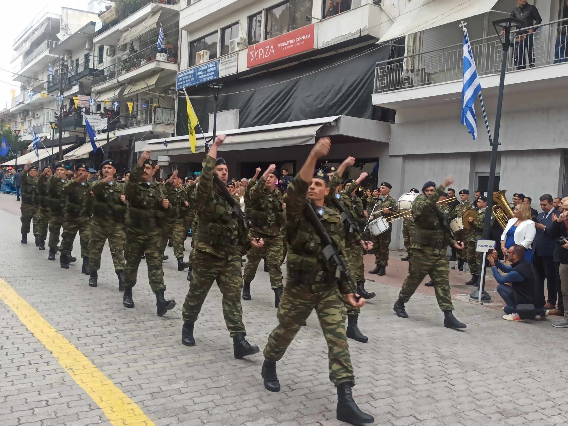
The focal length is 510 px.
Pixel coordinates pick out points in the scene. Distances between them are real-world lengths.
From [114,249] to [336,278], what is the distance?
517 cm

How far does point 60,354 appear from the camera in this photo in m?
4.91

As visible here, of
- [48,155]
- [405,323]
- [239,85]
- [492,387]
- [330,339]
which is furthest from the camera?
[48,155]

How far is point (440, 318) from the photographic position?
7.28 metres

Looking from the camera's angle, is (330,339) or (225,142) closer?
(330,339)

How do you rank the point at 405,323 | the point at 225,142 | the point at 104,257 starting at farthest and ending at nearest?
the point at 225,142 > the point at 104,257 > the point at 405,323

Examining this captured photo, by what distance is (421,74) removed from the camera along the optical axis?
1381 cm

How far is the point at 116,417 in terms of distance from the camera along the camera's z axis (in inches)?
142

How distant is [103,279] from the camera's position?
8828mm

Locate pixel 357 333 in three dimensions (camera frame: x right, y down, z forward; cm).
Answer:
(84, 139, 592)

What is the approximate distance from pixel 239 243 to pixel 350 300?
1.81m

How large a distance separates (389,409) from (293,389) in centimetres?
80

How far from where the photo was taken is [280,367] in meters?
4.77

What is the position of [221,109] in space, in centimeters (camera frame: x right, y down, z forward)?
(-273, -454, 2247)

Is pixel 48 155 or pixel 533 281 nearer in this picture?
pixel 533 281

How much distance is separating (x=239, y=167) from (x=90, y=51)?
2282 cm

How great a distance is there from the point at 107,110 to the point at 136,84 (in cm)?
378

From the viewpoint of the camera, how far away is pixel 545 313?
25.3 feet

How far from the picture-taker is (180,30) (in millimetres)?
25594

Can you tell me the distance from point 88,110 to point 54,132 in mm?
8781

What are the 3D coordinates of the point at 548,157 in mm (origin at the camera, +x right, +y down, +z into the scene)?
(5921, -1247, 11461)

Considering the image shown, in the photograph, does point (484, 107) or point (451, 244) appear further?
point (484, 107)

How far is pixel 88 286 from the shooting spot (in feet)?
26.8
